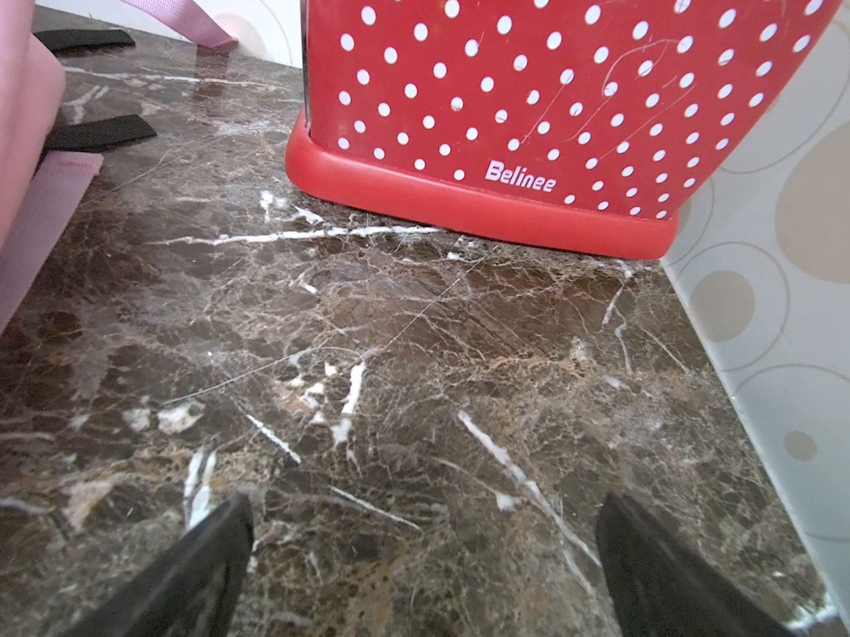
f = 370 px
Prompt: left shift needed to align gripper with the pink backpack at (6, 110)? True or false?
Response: true

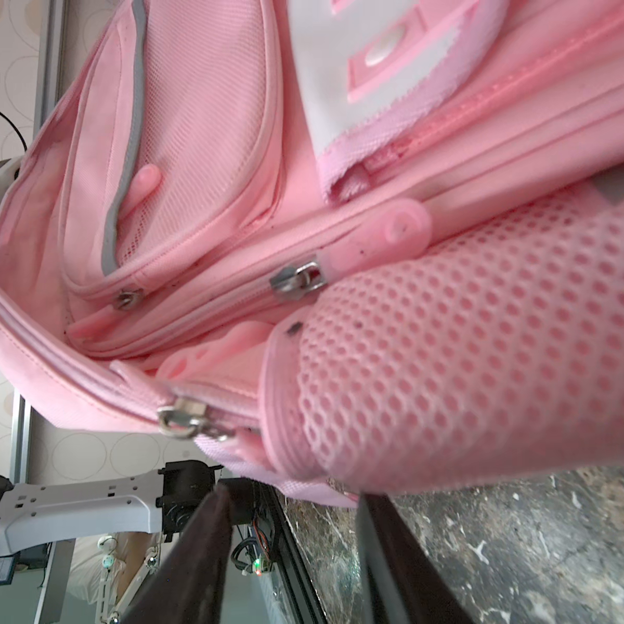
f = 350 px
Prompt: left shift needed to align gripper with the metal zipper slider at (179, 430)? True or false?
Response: true

